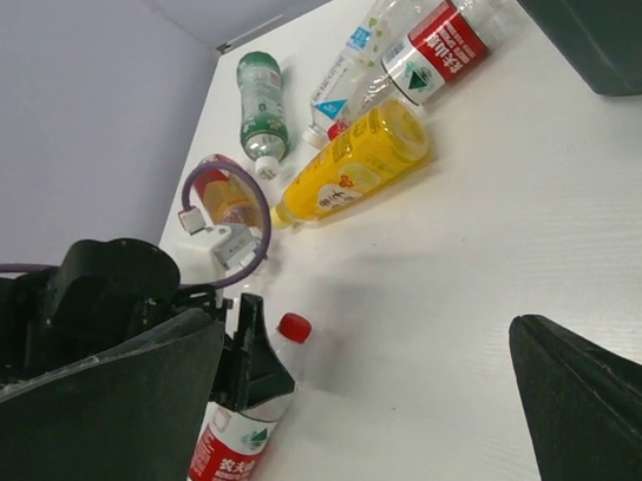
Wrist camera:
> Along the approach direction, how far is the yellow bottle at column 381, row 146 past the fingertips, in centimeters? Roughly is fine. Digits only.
31
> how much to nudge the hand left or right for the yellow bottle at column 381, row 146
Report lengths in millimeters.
10 right
